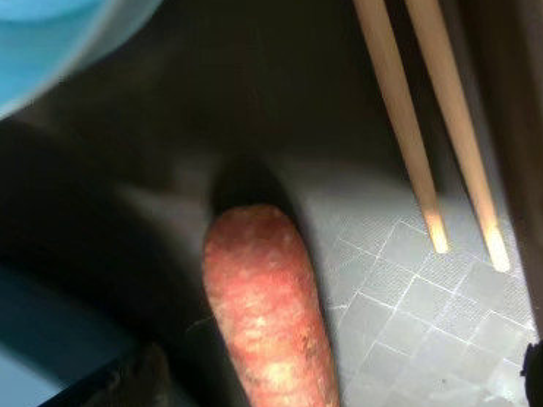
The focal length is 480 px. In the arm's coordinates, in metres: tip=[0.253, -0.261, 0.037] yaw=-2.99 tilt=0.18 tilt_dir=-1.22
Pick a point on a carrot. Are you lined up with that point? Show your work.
Carrot: at (256, 262)
Where the gripper would land: (345, 274)
Offset right in the picture ≈ -0.022 m
Offset up in the picture ≈ 0.011 m
Picture right, in the arm's axes = (cos(yaw), sin(yaw)) = (cos(-2.99), sin(-2.99)) = (-0.989, -0.151)
Picture up, in the arm's axes = (-sin(yaw), cos(yaw)) = (0.151, -0.989)
Move = offset right * picture right + offset up * picture up = -0.022 * (-0.989, -0.151) + 0.011 * (0.151, -0.989) = (0.023, -0.008) m
New position = tip + move = (0.253, -0.261) + (0.023, -0.008) = (0.276, -0.269) m
Length of the move = sqrt(0.023^2 + (-0.008)^2) = 0.024 m
Lined up (within 0.02 m)? 0.024 >= 0.02, so no
